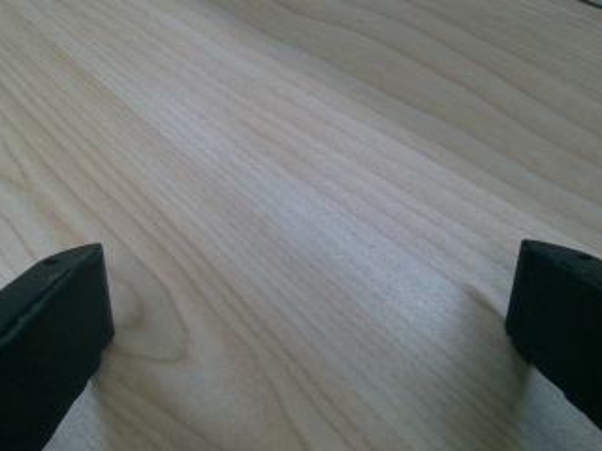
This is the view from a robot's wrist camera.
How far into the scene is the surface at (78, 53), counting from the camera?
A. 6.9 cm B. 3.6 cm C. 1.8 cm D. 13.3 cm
D

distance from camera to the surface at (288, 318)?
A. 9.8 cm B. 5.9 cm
A

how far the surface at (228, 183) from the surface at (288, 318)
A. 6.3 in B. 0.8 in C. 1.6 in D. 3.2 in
C

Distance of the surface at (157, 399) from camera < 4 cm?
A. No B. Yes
A

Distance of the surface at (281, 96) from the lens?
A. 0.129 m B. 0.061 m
A

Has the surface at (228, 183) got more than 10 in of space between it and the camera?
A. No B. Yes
A

